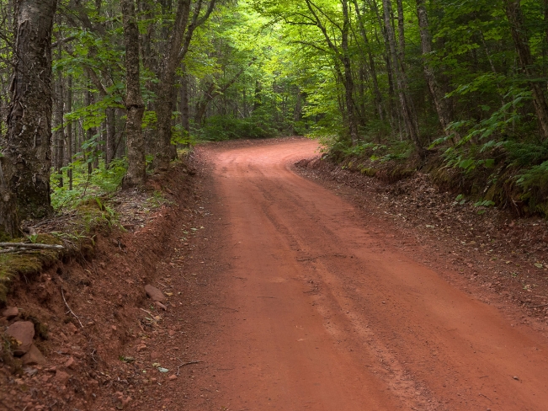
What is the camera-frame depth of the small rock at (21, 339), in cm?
338.1
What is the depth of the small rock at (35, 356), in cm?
334.8
